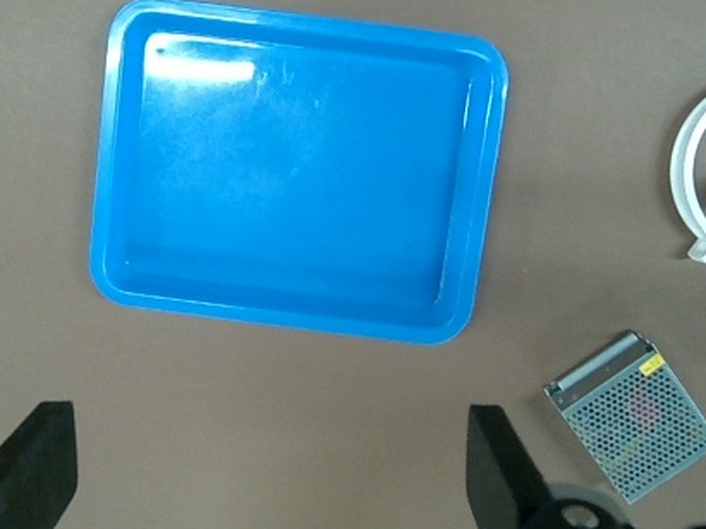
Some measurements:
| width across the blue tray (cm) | 33.7 |
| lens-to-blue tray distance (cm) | 59.2 |
